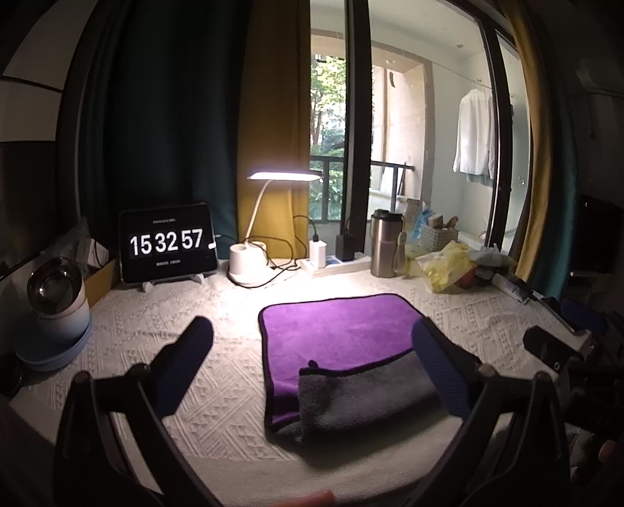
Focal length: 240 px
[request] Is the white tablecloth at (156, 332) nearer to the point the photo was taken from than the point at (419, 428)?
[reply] no
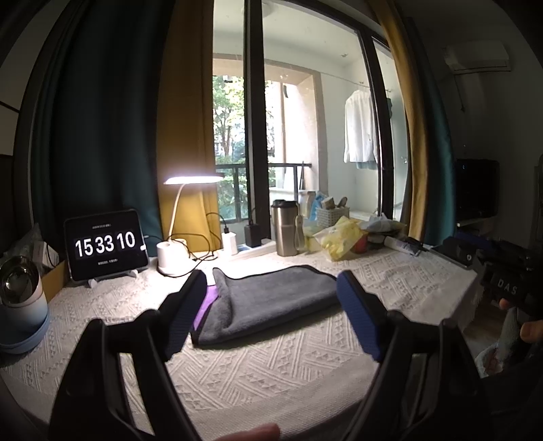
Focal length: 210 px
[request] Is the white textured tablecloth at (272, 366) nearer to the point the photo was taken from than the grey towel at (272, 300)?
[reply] yes
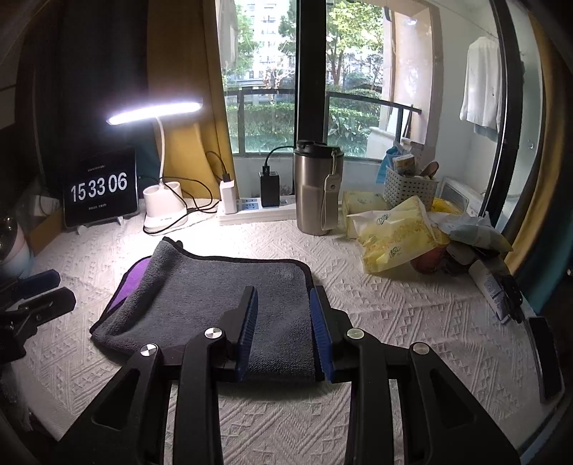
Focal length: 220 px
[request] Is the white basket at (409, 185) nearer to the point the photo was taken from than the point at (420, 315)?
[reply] no
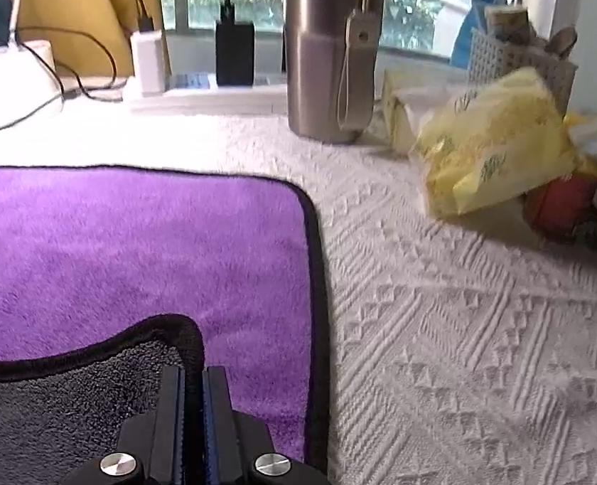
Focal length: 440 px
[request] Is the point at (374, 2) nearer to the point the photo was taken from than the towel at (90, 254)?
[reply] no
